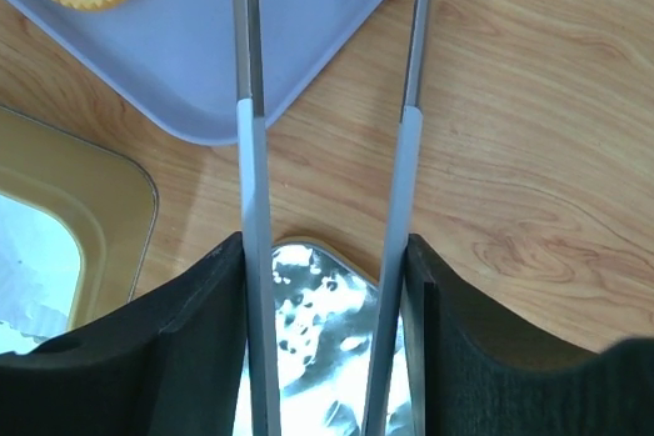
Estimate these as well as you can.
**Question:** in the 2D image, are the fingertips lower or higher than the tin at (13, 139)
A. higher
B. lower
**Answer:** B

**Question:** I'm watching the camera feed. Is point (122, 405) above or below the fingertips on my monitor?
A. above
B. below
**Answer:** B

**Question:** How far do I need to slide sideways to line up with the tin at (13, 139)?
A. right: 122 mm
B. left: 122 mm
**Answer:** B

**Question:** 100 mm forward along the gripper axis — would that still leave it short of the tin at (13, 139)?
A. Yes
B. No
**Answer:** B

